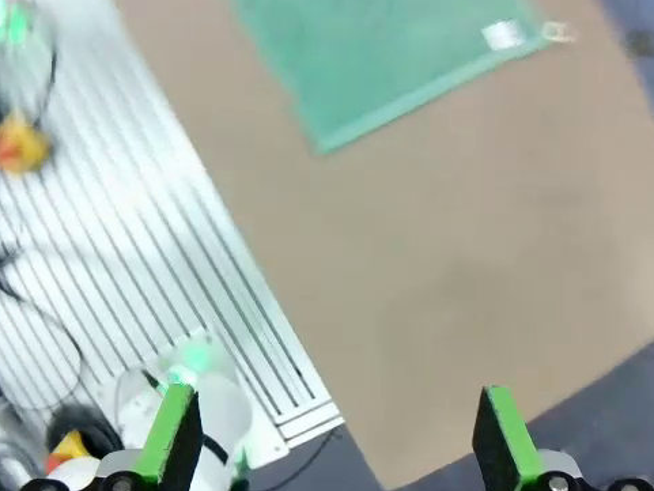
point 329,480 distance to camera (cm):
158.4
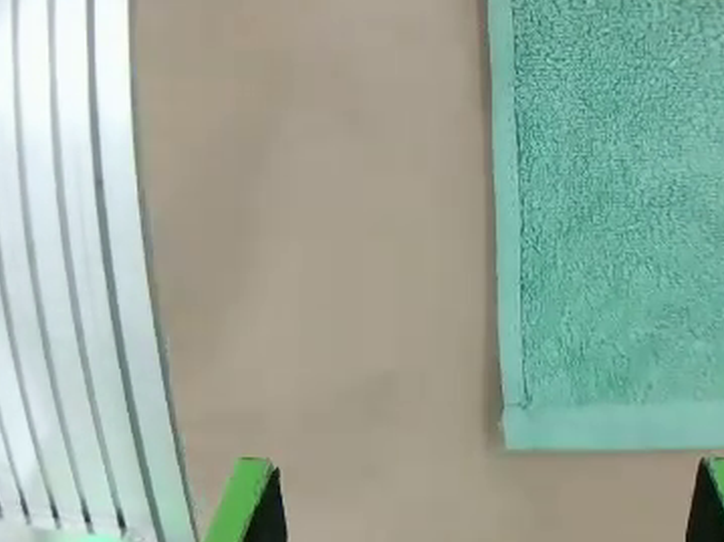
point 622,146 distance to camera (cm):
22.2
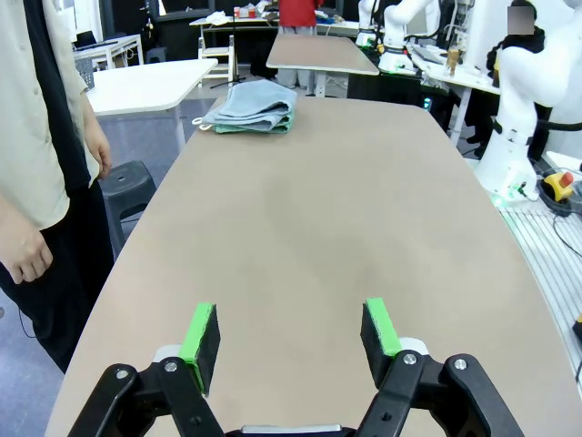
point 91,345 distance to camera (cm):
30.7
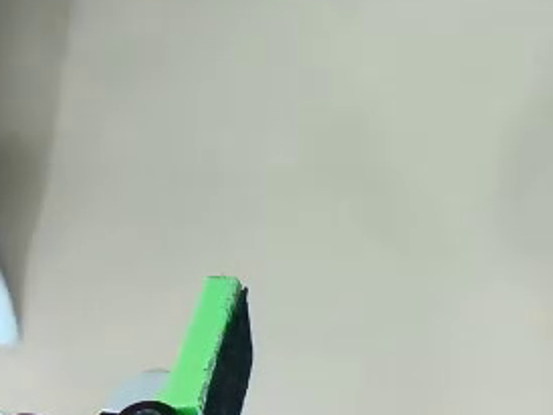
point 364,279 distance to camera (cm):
43.7
